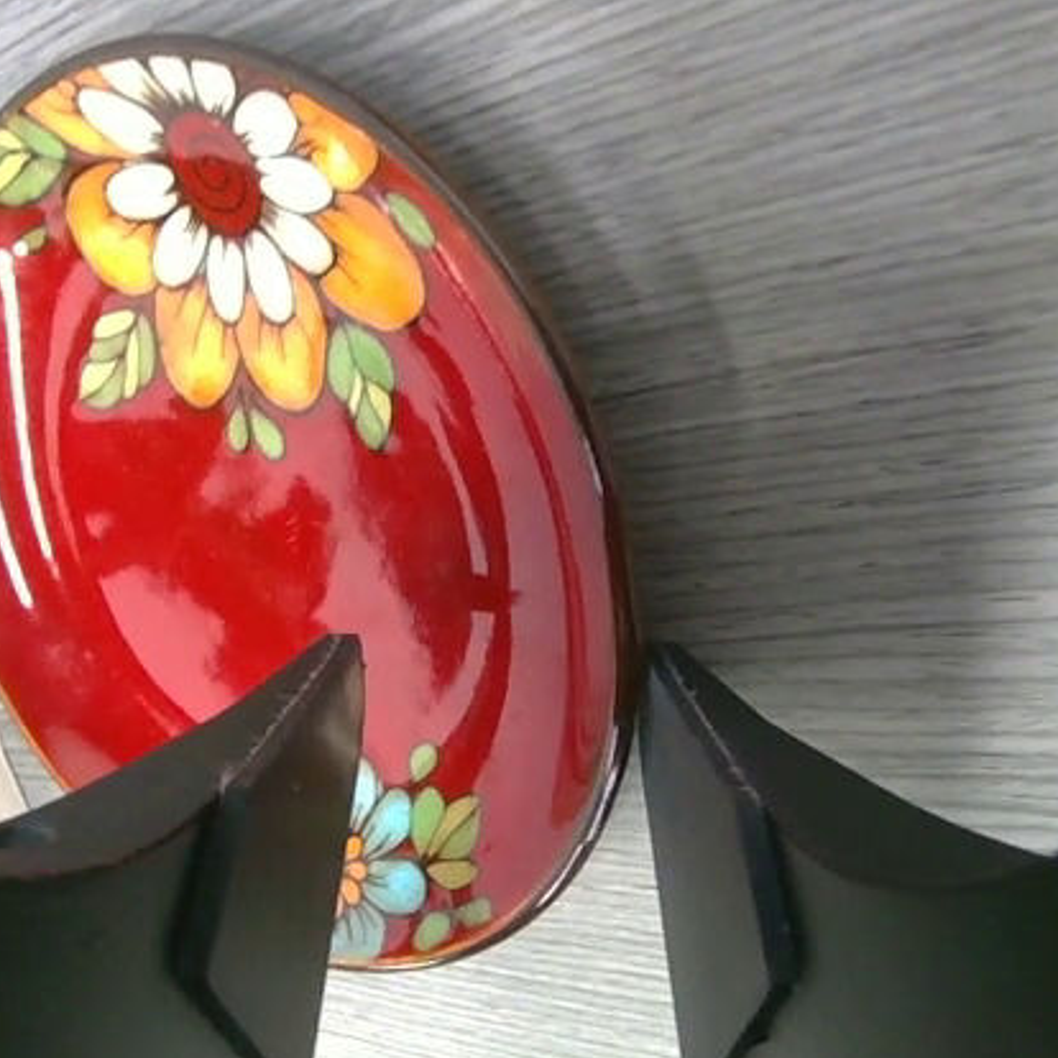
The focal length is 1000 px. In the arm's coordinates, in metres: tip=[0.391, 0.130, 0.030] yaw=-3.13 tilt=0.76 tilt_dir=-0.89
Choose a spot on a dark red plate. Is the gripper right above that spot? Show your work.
Dark red plate: pixel (246, 407)
Where the gripper would land: (508, 653)
Error right in the picture ~ -0.052 m
Error up in the picture ~ 0.034 m
Picture right, in the arm's axes = (cos(yaw), sin(yaw)) = (cos(-3.13), sin(-3.13)) = (-1.000, -0.012)
Picture up, in the arm's axes = (-sin(yaw), cos(yaw)) = (0.012, -1.000)
Move = error right * picture right + error up * picture up = -0.052 * (-1.000, -0.012) + 0.034 * (0.012, -1.000) = (0.052, -0.033) m
New position = tip + move = (0.391, 0.130) + (0.052, -0.033) = (0.443, 0.097) m
Length of the move = sqrt(0.052**2 + (-0.033)**2) = 0.062 m
Lined up (within 0.02 m)? 0.062 >= 0.02, so no
